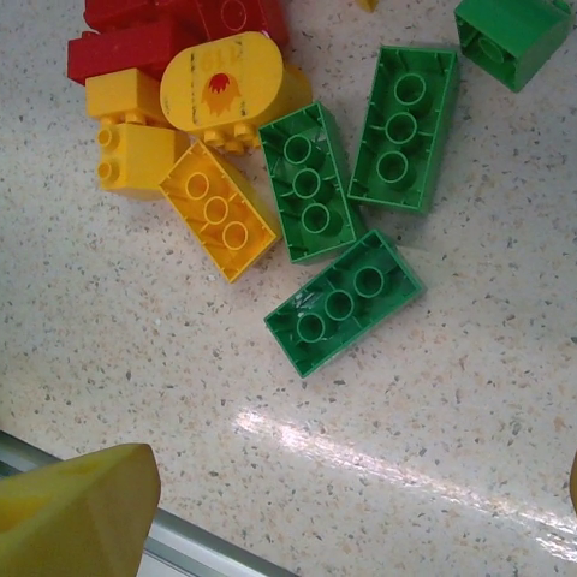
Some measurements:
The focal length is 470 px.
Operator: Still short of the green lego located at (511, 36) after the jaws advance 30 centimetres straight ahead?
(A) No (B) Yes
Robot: A
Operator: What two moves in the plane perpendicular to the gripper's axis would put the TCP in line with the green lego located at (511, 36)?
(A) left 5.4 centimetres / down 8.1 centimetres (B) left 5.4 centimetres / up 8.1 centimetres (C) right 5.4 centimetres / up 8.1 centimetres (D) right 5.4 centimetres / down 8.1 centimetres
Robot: C
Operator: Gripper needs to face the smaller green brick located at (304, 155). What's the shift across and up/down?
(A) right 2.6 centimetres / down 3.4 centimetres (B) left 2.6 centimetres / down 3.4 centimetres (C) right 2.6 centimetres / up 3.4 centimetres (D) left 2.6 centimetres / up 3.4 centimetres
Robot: D
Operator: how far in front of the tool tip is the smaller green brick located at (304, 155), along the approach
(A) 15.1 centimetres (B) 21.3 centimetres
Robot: A
